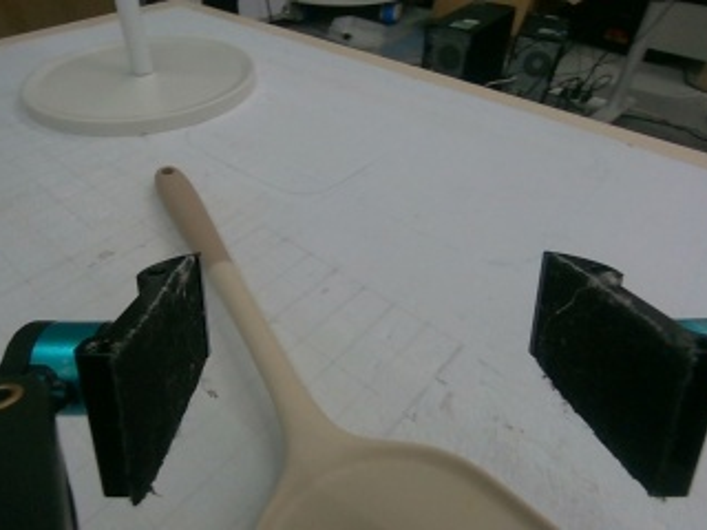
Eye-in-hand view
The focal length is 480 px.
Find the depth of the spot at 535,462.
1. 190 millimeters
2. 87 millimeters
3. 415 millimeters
1
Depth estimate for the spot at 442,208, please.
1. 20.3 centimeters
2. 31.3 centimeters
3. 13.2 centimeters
2
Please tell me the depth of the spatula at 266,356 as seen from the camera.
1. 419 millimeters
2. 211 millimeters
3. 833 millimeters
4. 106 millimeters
2
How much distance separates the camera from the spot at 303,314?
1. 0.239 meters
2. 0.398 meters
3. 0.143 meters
1
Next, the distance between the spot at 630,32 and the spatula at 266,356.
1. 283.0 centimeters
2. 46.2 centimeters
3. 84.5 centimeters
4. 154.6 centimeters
1
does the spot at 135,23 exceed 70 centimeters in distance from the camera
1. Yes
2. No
2
